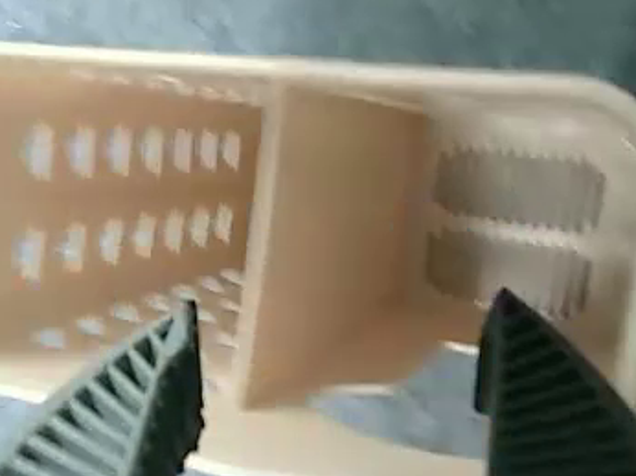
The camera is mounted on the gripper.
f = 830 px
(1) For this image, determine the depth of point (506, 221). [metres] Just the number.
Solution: 0.273
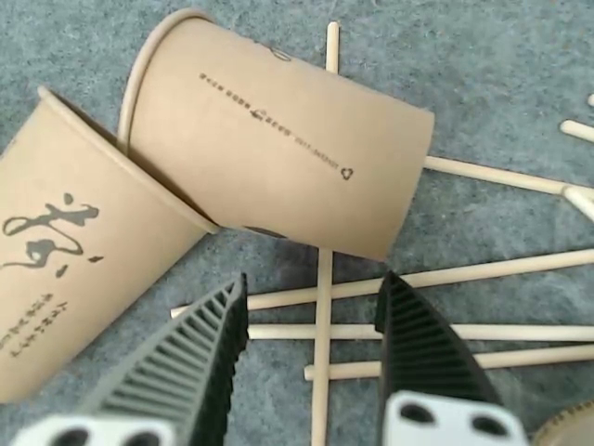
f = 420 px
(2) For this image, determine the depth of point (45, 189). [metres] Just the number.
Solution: 0.116
